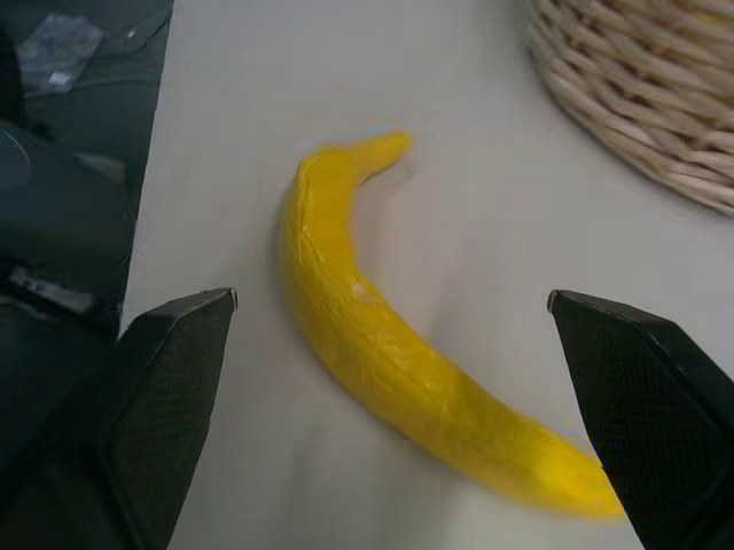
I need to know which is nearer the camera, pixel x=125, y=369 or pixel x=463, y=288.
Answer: pixel x=125, y=369
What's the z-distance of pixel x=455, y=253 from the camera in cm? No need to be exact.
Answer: 18
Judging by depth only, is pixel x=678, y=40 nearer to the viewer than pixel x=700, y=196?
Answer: Yes
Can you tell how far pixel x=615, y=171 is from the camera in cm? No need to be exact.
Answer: 21
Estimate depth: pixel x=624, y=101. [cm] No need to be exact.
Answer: 19
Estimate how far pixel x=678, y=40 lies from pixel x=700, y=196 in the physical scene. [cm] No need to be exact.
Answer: 7
